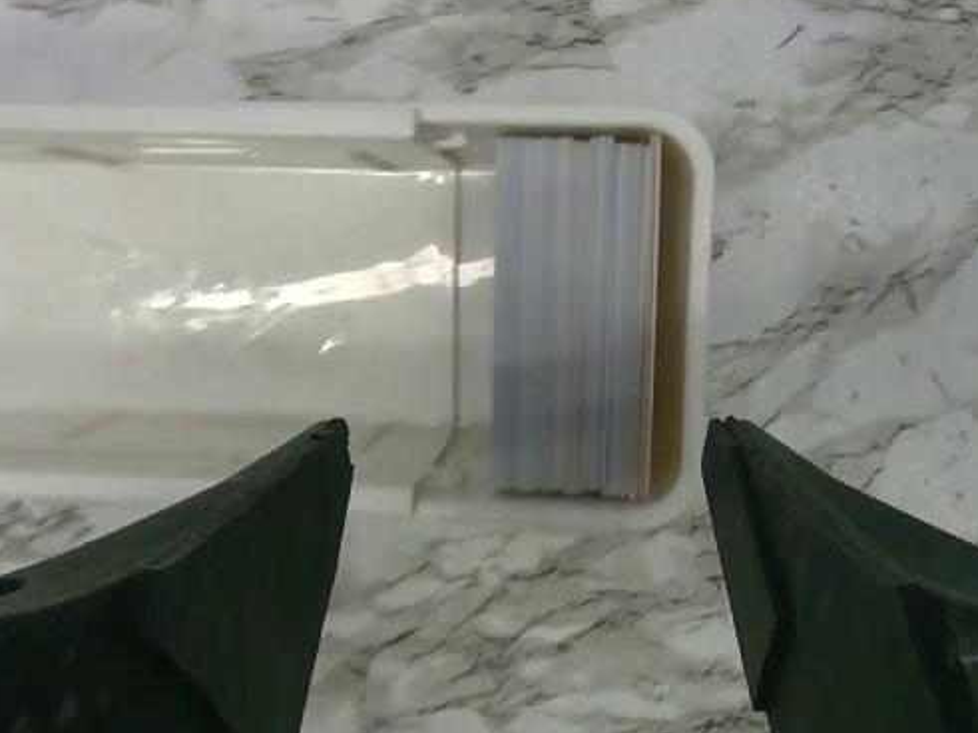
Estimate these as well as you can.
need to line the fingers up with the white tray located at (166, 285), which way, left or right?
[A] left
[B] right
A
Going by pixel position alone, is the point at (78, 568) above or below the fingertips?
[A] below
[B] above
A
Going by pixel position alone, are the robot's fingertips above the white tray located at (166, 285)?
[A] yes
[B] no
B
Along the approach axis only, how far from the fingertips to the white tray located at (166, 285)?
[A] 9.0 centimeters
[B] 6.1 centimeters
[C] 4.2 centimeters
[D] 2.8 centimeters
A
